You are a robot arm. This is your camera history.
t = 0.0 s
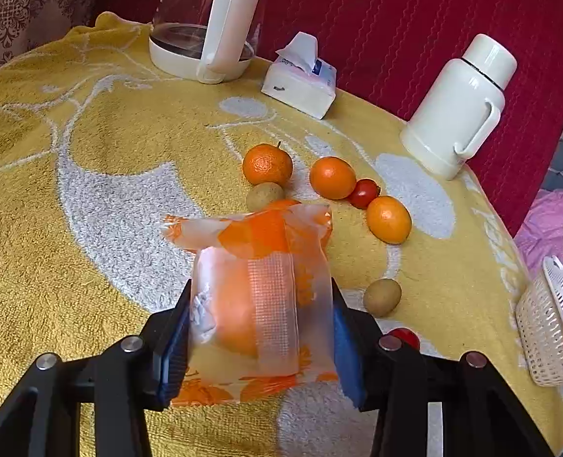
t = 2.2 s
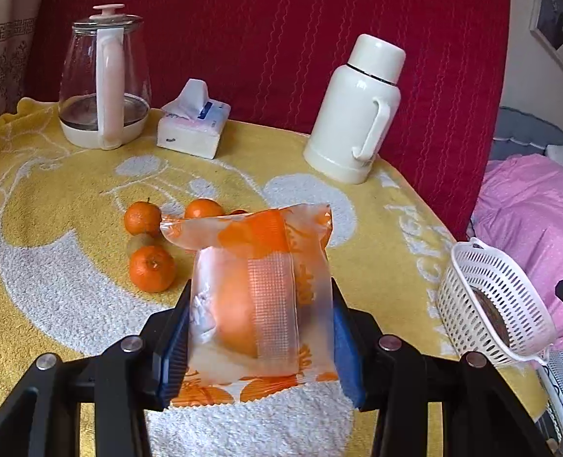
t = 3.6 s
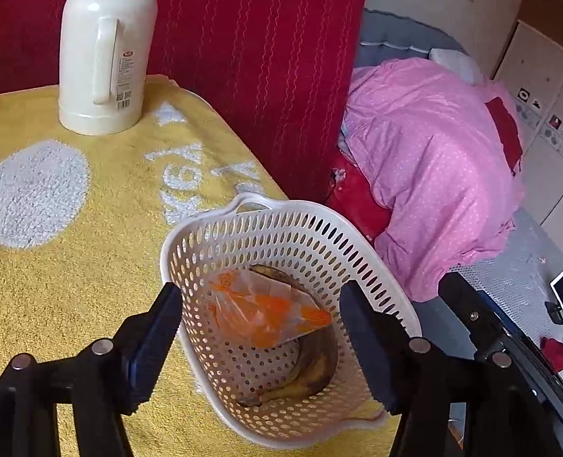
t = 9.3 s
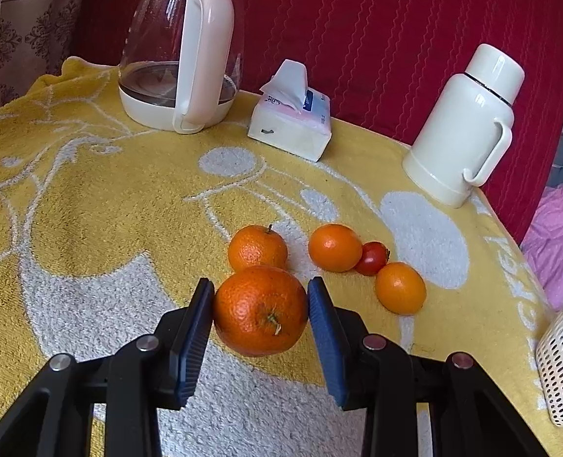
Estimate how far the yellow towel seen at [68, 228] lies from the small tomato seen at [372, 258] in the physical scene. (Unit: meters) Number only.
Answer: 0.23
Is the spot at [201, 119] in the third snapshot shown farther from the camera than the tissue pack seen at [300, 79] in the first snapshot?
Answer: Yes
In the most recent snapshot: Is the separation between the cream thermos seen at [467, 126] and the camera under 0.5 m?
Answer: Yes
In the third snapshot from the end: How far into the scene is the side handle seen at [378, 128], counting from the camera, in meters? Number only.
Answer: 0.41
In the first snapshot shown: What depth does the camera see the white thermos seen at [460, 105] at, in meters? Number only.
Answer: 0.37
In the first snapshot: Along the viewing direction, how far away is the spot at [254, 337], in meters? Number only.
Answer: 0.09
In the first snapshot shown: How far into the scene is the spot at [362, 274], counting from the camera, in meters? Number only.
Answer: 0.23
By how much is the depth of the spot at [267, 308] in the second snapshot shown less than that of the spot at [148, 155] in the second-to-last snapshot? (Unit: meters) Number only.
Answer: 0.24
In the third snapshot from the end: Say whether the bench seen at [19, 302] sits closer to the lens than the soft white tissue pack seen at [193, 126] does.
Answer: Yes
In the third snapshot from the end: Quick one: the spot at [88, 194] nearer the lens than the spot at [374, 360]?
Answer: No
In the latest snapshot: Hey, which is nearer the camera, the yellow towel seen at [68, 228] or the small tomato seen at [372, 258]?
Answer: yellow towel
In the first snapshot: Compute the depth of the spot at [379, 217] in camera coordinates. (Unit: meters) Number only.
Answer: 0.25
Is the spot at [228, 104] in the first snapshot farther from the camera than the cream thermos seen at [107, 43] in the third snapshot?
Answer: Yes
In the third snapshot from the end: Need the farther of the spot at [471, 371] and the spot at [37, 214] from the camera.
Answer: spot at [37, 214]
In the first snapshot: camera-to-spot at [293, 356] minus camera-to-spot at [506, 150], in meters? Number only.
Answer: -0.75
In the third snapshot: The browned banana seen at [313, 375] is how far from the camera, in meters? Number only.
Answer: 0.20
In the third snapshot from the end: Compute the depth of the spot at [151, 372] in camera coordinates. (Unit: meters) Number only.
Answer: 0.07
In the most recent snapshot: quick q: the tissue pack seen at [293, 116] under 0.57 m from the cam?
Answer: Yes
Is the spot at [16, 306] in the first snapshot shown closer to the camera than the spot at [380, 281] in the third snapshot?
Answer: Yes
